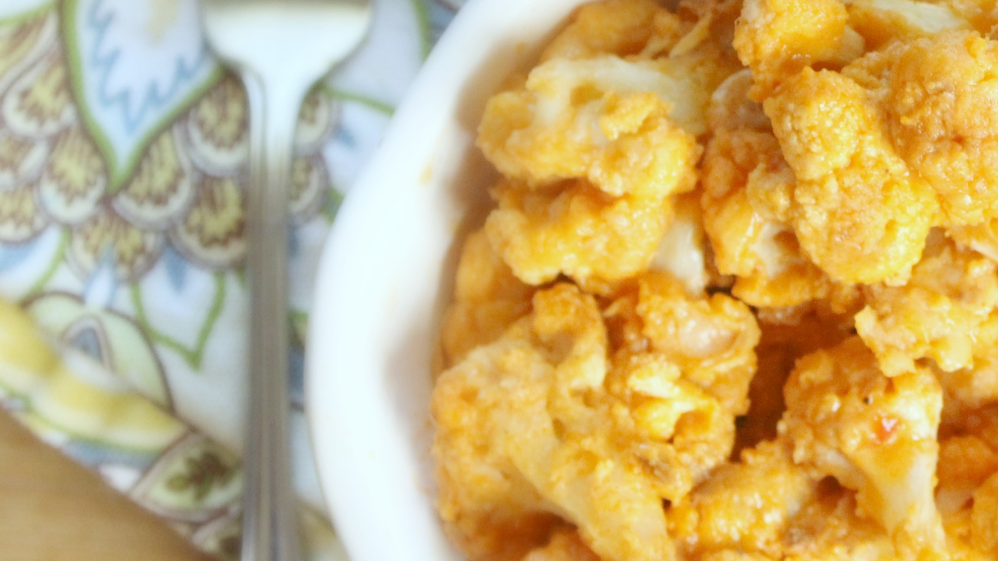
[request] I'm wondering whether the buffalo cauliflower at (x=870, y=435) is less wide than 0.4 inches. Yes or no?
[reply] No
[request] Measure the straight-line distance from the buffalo cauliflower at (x=870, y=435) to the cauliflower floret at (x=548, y=450). Measure in inches.
[reply] 2 inches
